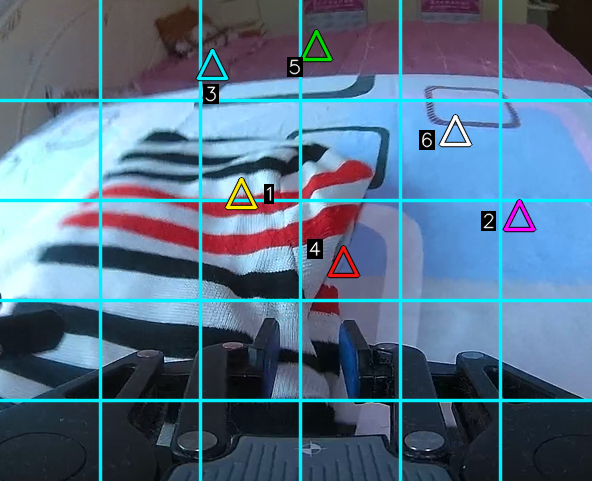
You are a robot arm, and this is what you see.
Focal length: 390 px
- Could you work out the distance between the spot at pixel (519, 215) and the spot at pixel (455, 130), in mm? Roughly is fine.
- 142 mm
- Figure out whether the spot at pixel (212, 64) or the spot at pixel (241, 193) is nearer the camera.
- the spot at pixel (241, 193)
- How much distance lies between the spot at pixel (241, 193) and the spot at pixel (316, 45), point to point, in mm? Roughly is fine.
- 1632 mm
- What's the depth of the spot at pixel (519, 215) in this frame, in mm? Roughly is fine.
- 261 mm
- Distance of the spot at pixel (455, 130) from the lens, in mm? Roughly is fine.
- 366 mm
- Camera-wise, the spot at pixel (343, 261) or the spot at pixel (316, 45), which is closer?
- the spot at pixel (343, 261)
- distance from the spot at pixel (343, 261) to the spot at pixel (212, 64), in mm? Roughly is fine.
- 1577 mm
